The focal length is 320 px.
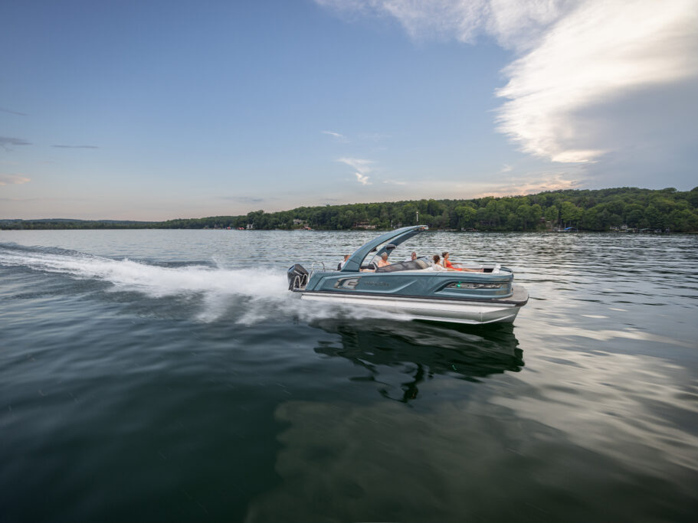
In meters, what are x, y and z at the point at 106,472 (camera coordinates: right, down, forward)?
(-2.82, 2.45, 3.67)

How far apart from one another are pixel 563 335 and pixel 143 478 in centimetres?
954

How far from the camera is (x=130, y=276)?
17547 millimetres

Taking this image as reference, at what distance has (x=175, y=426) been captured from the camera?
14.8ft

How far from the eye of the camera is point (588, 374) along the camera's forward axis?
20.9 ft

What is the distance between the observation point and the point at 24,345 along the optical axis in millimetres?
7376

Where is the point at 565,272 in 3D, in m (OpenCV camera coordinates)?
(13.64, 0.70, 20.47)

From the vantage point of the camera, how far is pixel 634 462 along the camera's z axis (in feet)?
13.1

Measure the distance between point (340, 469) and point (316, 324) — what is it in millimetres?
5838

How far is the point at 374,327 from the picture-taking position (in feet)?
30.3

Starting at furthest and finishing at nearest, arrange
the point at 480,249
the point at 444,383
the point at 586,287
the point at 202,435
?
the point at 480,249
the point at 586,287
the point at 444,383
the point at 202,435

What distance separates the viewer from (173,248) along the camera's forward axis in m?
41.4

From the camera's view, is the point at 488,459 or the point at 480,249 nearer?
the point at 488,459

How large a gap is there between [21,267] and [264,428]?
2528 cm

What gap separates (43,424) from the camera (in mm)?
4527

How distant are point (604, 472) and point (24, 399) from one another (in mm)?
8414

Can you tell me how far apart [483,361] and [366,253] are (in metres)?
4.87

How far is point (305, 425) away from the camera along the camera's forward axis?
15.1 ft

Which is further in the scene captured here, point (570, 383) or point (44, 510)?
point (570, 383)

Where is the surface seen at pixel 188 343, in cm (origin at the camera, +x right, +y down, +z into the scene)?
(-390, 200, 771)

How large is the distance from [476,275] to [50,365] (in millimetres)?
9897

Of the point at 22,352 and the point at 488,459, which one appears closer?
the point at 488,459

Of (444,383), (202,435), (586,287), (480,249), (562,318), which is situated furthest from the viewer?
(480,249)
